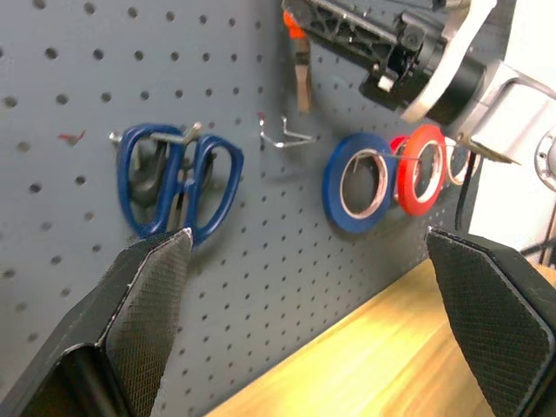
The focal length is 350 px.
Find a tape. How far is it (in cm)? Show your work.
Position in the image: (358, 147)
Edges: (349, 232), (367, 133)
Span in the image = sqrt((367 - 349)^2 + (232 - 133)^2) = 101 px
Actual span ≈ 11.3 cm
Depth = focal length * actual span / span in the image = 350 * 11.3 / 101 = 39.2 cm
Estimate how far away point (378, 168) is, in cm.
42.3
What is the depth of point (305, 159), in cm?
33.8
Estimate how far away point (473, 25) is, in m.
0.205
